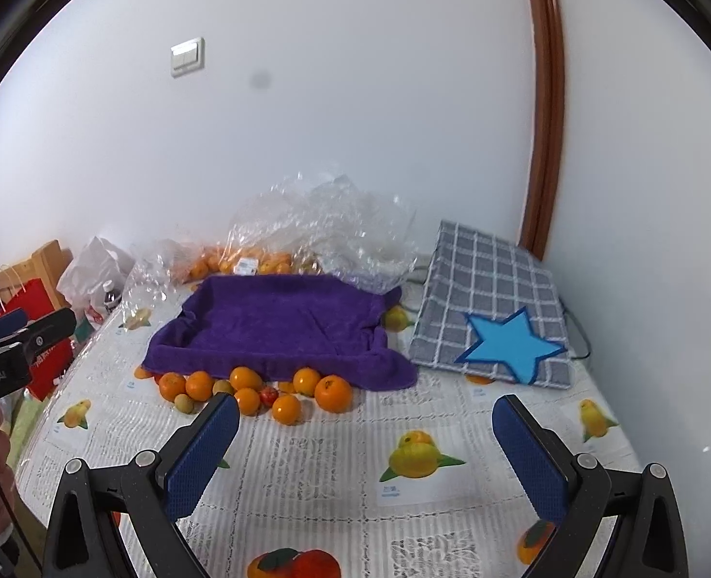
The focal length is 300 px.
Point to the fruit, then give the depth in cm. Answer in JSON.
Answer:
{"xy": [251, 394], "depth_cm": 31.7}

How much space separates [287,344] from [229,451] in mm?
182

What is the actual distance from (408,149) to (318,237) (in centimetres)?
27.0

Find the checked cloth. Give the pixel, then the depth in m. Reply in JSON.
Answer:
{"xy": [496, 305], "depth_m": 0.447}

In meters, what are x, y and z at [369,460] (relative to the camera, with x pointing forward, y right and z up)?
(0.269, 0.013, -0.174)

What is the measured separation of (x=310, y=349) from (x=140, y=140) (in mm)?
689

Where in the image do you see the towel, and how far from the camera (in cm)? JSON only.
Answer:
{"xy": [283, 324], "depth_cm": 46.0}

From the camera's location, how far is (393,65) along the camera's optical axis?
488 millimetres

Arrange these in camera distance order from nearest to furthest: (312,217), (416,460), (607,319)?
(416,460) → (607,319) → (312,217)

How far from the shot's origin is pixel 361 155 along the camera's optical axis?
0.594 meters

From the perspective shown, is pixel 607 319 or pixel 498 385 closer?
pixel 498 385

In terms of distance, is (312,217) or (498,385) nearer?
(498,385)

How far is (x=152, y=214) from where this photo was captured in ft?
2.113

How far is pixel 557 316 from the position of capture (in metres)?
0.402

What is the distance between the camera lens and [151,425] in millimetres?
286

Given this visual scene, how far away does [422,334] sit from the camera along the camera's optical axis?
0.406m

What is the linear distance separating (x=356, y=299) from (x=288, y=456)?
28.2 centimetres

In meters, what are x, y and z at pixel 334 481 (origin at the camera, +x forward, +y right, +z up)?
(0.247, -0.022, -0.186)

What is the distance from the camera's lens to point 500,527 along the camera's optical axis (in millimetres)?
185

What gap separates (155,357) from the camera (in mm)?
363
